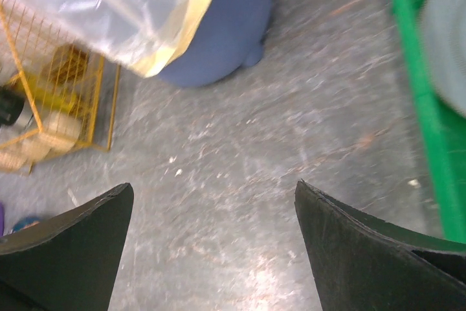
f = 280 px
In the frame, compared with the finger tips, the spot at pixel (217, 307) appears lower.
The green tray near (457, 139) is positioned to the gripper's right.
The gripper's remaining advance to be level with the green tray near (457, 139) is 78 mm.
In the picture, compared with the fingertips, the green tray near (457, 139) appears higher.
